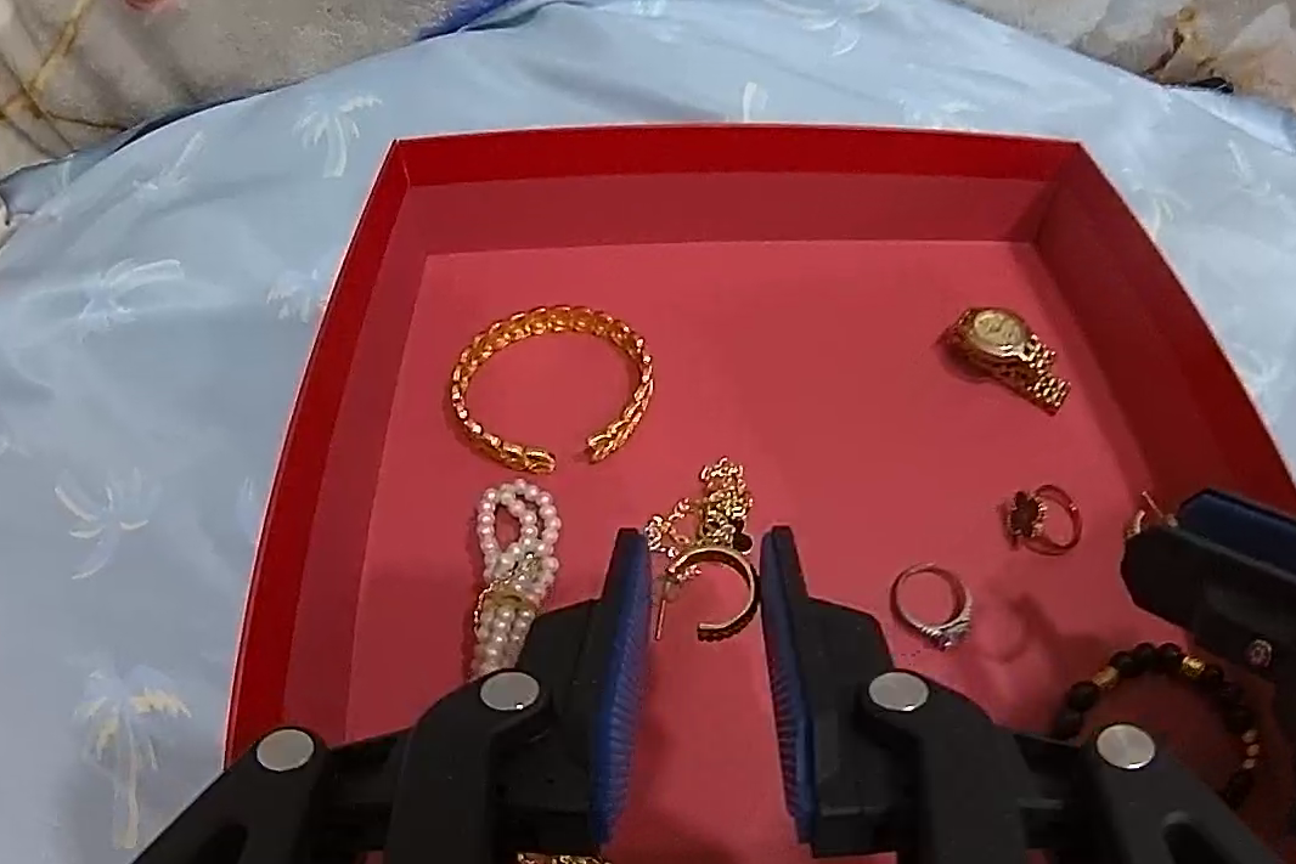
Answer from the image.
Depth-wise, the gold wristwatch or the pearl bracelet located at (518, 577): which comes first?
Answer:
Checking the gold wristwatch against the pearl bracelet located at (518, 577), the one with less depth is the pearl bracelet.
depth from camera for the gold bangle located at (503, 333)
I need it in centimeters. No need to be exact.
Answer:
The distance between the lens and the gold bangle located at (503, 333) is 23 cm.
